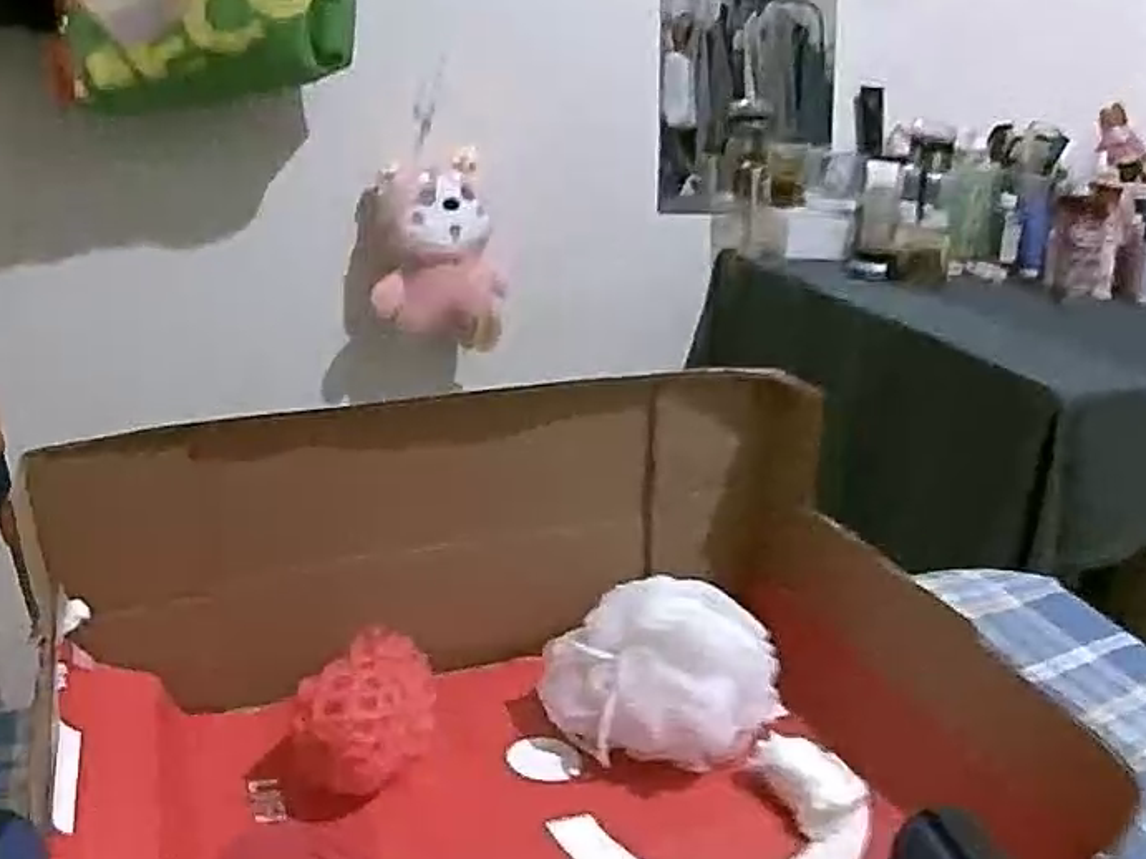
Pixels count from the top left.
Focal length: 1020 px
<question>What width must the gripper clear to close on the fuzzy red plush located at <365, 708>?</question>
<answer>Roughly 70 mm.</answer>
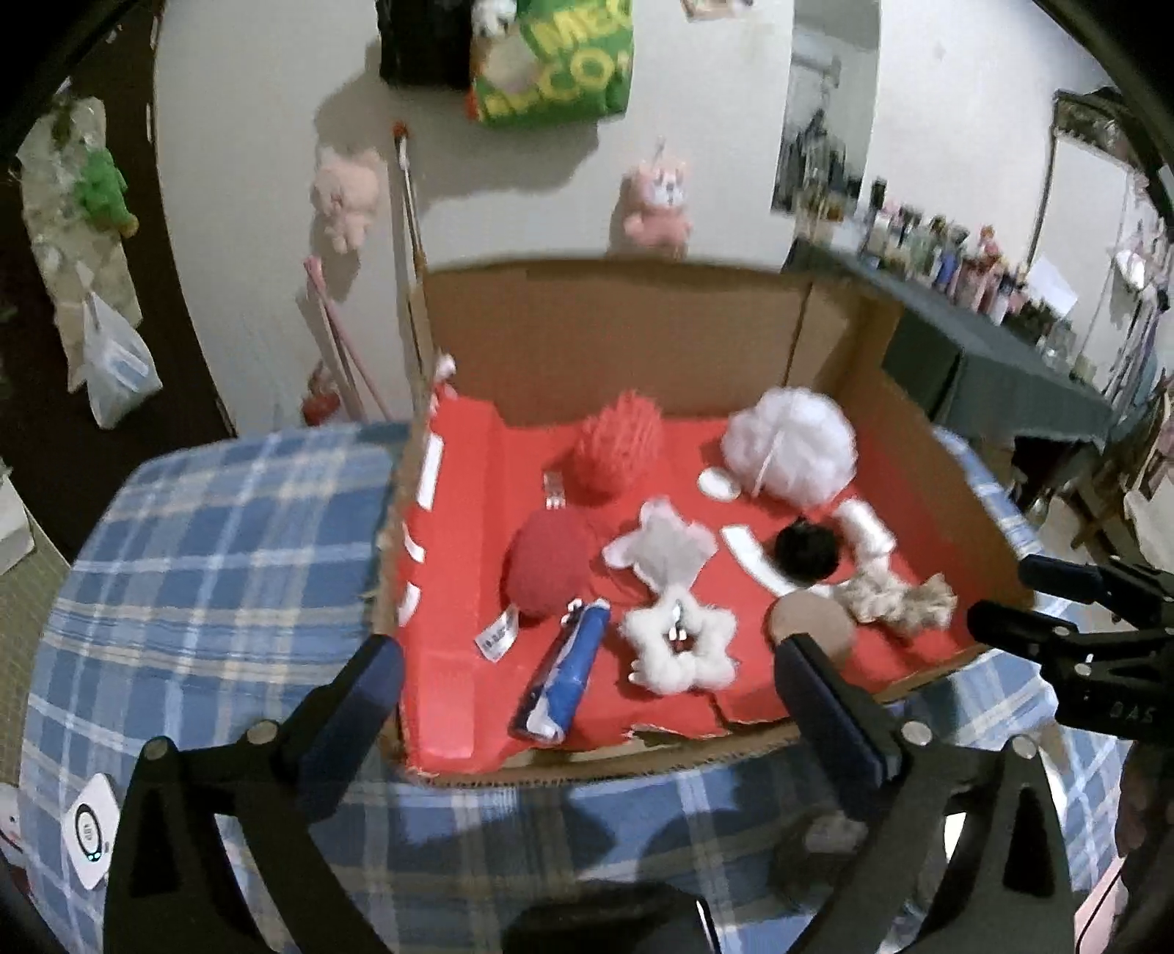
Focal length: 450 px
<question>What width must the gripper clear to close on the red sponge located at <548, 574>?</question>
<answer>Roughly 43 mm.</answer>
